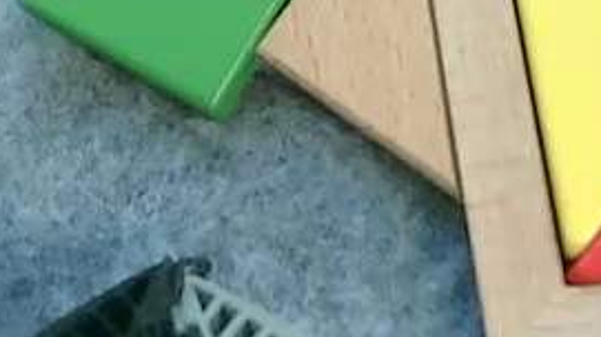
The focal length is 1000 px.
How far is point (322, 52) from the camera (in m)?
0.139
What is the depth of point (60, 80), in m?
0.159
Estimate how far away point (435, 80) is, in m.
0.135
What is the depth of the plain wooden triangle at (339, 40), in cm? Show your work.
Real size ≈ 2.4 cm
Opposite edges: (258, 53), (431, 26)
Size in the image = √((431 − 258)² + (53 − 26)²) = 175 px
Distance from the camera = focal length × real size ÷ size in the image = 1000 × 2.4 ÷ 175 = 13.7 cm
